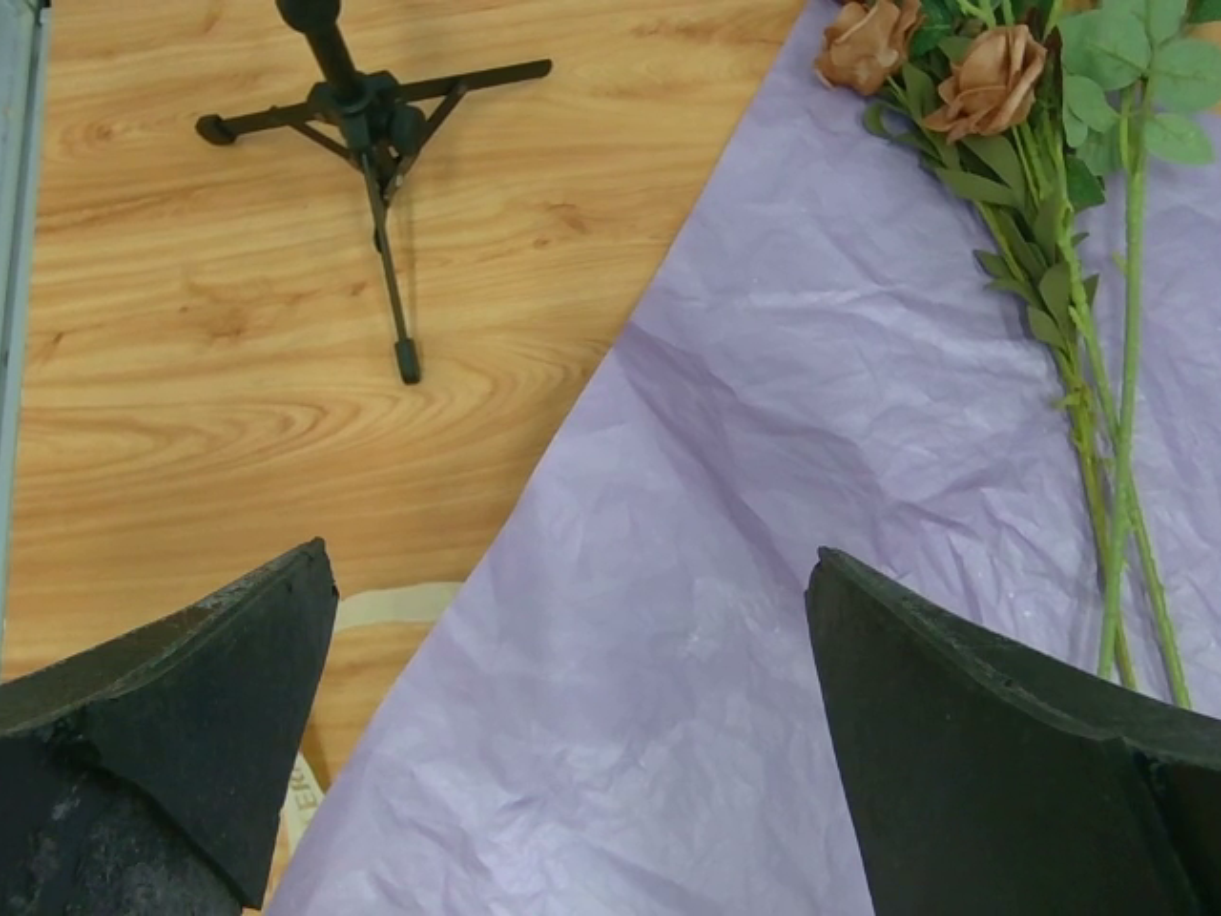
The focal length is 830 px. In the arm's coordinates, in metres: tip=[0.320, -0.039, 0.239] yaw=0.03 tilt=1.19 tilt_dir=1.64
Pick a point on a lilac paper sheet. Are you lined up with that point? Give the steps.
Lilac paper sheet: at (594, 771)
Going straight down, the gripper lands at: (608, 646)
Gap right in the image ≈ -0.004 m
Gap up in the image ≈ -0.045 m
Image right, in the arm's axes = (cos(yaw), sin(yaw)) = (cos(0.03), sin(0.03)) = (1.000, 0.030)
Image up, in the arm's axes = (-sin(yaw), cos(yaw)) = (-0.030, 1.000)
Move = gap right × image right + gap up × image up = -0.004 × (1.000, 0.030) + (-0.045) × (-0.030, 1.000) = (-0.003, -0.045) m
Goal = tip + move = (0.320, -0.039) + (-0.003, -0.045) = (0.317, -0.084) m
Length of the move = √((-0.003)² + (-0.045)²) = 0.045 m
Lined up (within 0.02 m)? 0.045 ≥ 0.02, so no
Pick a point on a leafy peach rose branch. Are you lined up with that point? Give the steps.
Leafy peach rose branch: at (1042, 94)
Going straight down, the gripper lands at: (608, 646)
Gap right in the image ≈ 0.193 m
Gap up in the image ≈ 0.240 m
Image right, in the arm's axes = (cos(yaw), sin(yaw)) = (cos(0.03), sin(0.03)) = (1.000, 0.030)
Image up, in the arm's axes = (-sin(yaw), cos(yaw)) = (-0.030, 1.000)
Move = gap right × image right + gap up × image up = 0.193 × (1.000, 0.030) + 0.240 × (-0.030, 1.000) = (0.186, 0.246) m
Goal = tip + move = (0.320, -0.039) + (0.186, 0.246) = (0.506, 0.207) m
Length of the move = √(0.186² + 0.246²) = 0.308 m
Lined up (within 0.02 m)? 0.308 ≥ 0.02, so no
